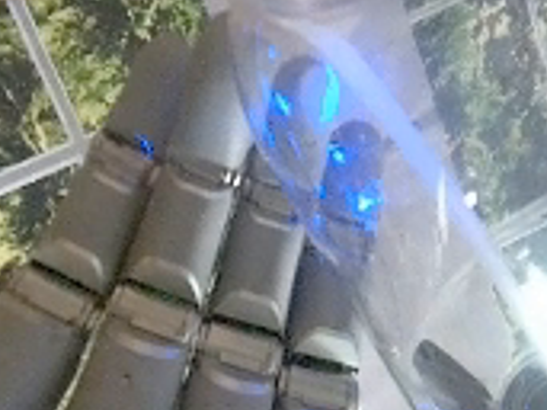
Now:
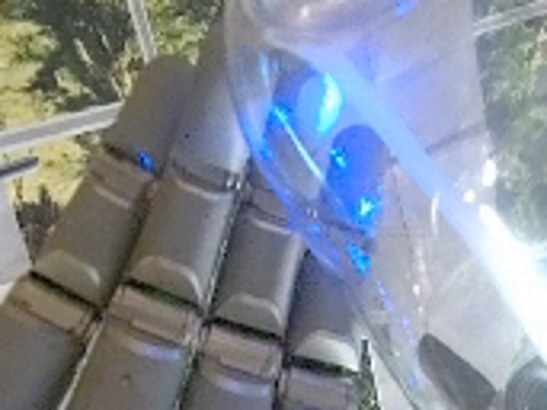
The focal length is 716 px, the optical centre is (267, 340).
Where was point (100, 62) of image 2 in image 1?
[8, 118]
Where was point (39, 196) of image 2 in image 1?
out of view
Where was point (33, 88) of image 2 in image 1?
out of view
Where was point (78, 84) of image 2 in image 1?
out of view
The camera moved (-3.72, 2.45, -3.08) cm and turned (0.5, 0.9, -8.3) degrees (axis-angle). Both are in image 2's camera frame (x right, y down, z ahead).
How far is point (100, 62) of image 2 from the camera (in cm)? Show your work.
Same point in image 1: (8, 118)
Lens distortion: small, but non-square pixels can throw off triangulation
Depth ≈ 47.2 cm
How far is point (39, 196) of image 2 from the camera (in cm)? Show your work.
Same point in image 1: out of view, so can't triangulate
Depth ≈ 47.1 cm
